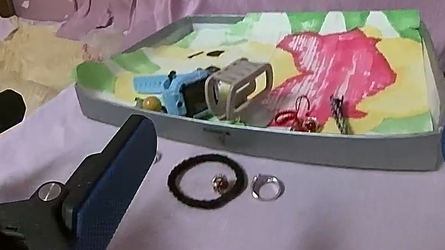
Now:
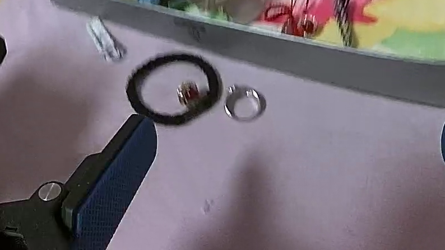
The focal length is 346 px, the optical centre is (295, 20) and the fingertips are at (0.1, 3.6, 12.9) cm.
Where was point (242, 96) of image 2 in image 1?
[264, 183]
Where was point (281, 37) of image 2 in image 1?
[290, 133]
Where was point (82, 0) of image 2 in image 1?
[114, 114]
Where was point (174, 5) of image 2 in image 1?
[198, 117]
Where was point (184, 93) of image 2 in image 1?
[217, 184]
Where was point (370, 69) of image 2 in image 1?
[365, 148]
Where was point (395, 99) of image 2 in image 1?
[387, 171]
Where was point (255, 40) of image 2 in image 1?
[270, 137]
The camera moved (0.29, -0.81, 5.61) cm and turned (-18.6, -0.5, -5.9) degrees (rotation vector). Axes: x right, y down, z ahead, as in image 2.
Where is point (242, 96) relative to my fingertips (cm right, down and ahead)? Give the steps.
Match in image 1: (264, 183)
Lens distortion: too large to triangulate
Depth by eye ≈ 19.3 cm
Right of the camera ≈ -3.0 cm
Down from the camera ≈ 4.4 cm
From the fingertips = (right, down, depth) - fingertips = (-3.0, 4.4, 19.3) - (0.1, 3.6, 12.9) = (-3.1, 0.8, 6.4) cm
Between the fingers? no
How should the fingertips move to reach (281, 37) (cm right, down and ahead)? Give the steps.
Match in image 1: (290, 133)
Lens distortion: too large to triangulate
Depth by eye ≈ 18.3 cm
Right of the camera = (x - centre x) * depth / focal length = (281 - 295) * 18.3 / 346 = -0.7 cm
Down from the camera = (y - centre y) * depth / focal length = (37 - 20) * 18.3 / 346 = 0.9 cm
From the fingertips = (right, down, depth) - fingertips = (-0.7, 0.9, 18.3) - (0.1, 3.6, 12.9) = (-0.8, -2.7, 5.4) cm
Between the fingers? no
